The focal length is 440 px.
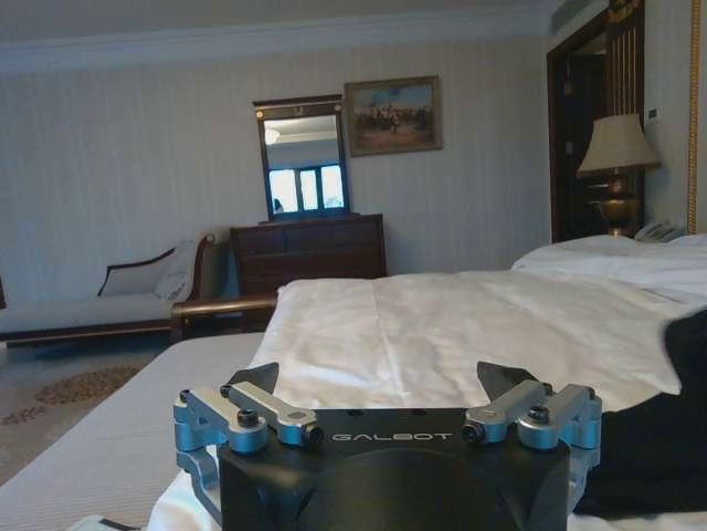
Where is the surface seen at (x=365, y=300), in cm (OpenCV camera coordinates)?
(2.8, 9.0, 134.5)

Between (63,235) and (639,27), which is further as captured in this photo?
(63,235)

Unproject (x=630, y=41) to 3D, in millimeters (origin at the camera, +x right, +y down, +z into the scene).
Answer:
(1683, -1409, 2659)

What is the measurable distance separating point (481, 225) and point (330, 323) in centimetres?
302.1

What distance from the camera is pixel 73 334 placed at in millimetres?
3066

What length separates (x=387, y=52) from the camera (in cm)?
363.2

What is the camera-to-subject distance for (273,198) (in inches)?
146.07

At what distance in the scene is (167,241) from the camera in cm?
374.5

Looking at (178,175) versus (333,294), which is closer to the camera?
(333,294)

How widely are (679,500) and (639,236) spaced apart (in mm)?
2313

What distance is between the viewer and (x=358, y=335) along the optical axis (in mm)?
985

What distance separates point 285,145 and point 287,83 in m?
0.508

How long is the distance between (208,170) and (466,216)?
89.20 inches

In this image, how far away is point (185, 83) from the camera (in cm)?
357.9

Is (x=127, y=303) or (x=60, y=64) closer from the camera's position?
(x=127, y=303)

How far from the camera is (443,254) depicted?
12.759 feet

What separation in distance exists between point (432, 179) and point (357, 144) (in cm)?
71.8

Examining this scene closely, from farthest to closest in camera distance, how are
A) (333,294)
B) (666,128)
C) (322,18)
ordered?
(322,18)
(666,128)
(333,294)

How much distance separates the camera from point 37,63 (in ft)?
11.488

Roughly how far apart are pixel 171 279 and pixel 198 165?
1.028 metres

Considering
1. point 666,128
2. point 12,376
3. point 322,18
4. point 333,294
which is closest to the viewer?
point 333,294

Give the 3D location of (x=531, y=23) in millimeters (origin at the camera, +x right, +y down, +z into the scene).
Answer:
(1497, -2104, 3685)

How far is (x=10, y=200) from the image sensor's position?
3.640 metres
